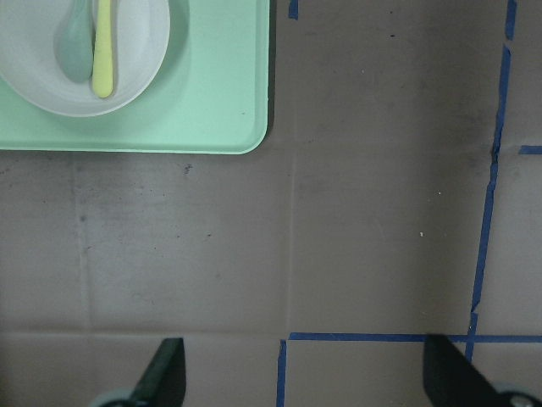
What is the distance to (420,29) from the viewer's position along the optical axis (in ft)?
1.388

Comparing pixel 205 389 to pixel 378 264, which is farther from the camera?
pixel 205 389

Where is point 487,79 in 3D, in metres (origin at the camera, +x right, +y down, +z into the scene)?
(0.237, -0.139, 0.432)

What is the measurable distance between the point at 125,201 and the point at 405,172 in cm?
32.6

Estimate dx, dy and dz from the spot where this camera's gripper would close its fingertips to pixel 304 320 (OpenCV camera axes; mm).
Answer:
(28, 85, 328)

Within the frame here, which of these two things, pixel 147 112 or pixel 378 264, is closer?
pixel 147 112

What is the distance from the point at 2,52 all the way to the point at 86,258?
0.240 meters

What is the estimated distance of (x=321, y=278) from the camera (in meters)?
0.478

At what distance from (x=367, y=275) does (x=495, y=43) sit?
295 millimetres

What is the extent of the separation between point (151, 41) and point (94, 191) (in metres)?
0.180

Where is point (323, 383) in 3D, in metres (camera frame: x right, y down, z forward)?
(0.066, 0.230, 0.506)

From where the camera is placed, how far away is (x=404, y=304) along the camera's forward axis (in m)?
0.485

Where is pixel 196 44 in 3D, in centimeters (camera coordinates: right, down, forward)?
(-8.1, -17.3, 42.5)

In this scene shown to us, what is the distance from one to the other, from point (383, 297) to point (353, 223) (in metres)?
0.102

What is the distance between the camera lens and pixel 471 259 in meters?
0.473

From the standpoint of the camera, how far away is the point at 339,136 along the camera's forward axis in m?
0.445

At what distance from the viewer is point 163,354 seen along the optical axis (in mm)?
131

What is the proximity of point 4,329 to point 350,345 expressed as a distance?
1.422 feet

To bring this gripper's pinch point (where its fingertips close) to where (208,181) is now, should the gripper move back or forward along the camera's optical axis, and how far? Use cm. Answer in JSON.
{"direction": "forward", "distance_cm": 29.4}

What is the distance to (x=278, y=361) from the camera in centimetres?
50.0

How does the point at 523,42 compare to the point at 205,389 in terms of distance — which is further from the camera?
the point at 205,389

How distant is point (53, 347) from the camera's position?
0.494 metres

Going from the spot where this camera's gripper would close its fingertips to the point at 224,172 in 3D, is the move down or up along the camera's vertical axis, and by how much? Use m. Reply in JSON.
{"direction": "up", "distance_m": 0.095}

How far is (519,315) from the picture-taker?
0.487 m

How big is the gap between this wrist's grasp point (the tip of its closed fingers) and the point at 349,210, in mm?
315
